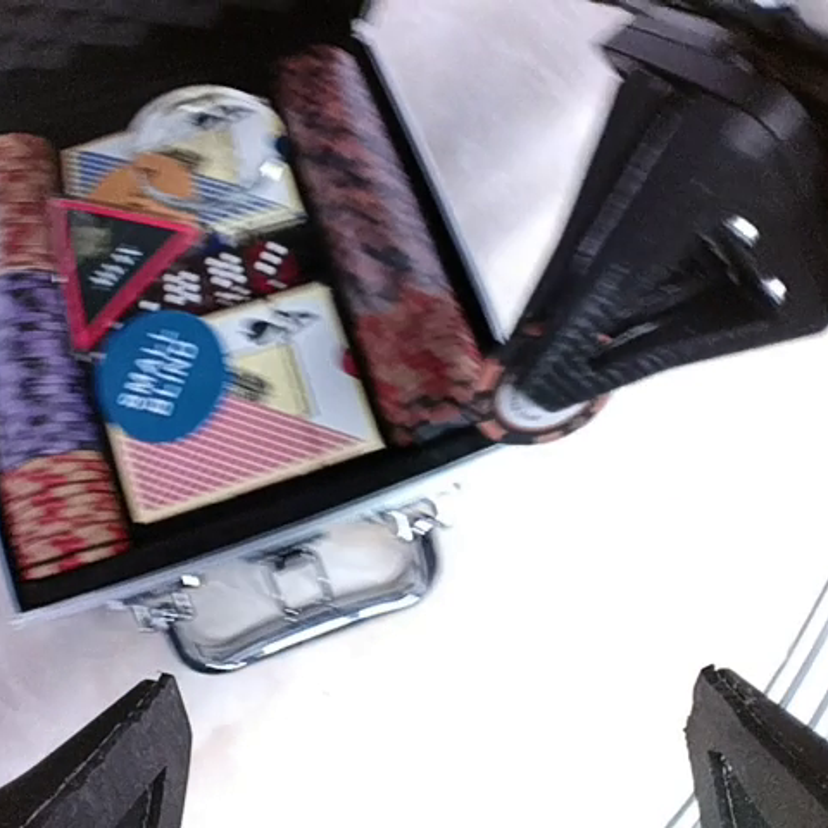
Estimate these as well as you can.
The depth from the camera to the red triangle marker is 19.5cm.
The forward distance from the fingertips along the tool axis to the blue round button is 12.3cm.
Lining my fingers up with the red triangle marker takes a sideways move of 11.4cm to the left.
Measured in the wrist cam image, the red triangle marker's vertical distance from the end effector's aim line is 5.5cm up.
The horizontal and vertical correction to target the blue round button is 9.3cm to the left and 1.3cm up.
